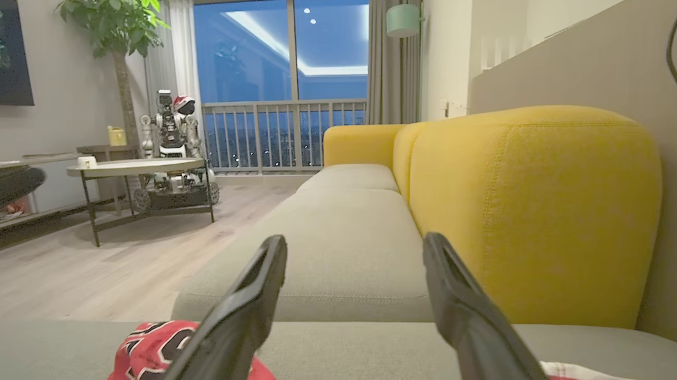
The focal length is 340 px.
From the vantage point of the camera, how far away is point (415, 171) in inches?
54.96

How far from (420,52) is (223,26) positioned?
88.62 inches

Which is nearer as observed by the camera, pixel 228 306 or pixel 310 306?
pixel 228 306

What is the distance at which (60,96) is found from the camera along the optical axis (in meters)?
2.83

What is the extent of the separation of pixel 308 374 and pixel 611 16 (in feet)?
2.92

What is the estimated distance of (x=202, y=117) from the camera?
4.20 m

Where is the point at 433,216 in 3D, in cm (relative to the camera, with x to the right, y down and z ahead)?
(25.2, 7.0, 89.9)

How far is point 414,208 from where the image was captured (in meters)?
1.33

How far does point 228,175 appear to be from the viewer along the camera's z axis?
14.022ft

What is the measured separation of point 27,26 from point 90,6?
0.61 meters

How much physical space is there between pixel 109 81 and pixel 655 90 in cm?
402.5

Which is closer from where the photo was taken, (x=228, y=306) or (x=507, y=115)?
(x=228, y=306)

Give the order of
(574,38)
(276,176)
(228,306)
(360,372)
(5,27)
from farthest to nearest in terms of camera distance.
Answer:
(276,176) → (5,27) → (574,38) → (360,372) → (228,306)

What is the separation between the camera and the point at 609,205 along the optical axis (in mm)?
515

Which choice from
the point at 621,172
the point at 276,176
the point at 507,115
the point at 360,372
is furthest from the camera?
the point at 276,176

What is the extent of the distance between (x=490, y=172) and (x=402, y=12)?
9.912ft

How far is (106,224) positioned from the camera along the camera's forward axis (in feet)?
7.10

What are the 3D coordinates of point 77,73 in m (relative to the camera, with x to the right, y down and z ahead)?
(-2.234, -0.995, 3.023)

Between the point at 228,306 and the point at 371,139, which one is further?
the point at 371,139

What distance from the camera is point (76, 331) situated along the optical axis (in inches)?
19.04

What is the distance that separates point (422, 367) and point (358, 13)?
408.1 centimetres

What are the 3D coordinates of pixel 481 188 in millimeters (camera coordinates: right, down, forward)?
(242, -2, 574)

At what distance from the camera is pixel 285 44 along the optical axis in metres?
4.03
